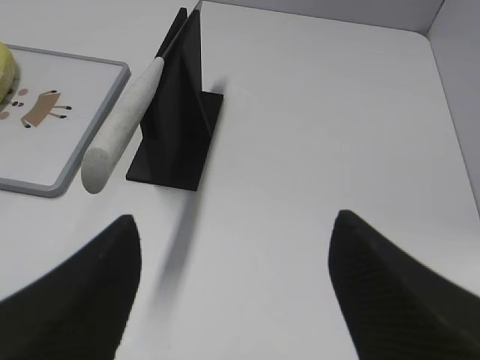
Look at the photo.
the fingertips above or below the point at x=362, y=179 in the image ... below
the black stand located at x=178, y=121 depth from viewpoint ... 39.3 cm
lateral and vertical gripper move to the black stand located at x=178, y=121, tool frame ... left 5.8 cm, down 4.6 cm
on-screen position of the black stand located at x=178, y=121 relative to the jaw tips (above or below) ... above
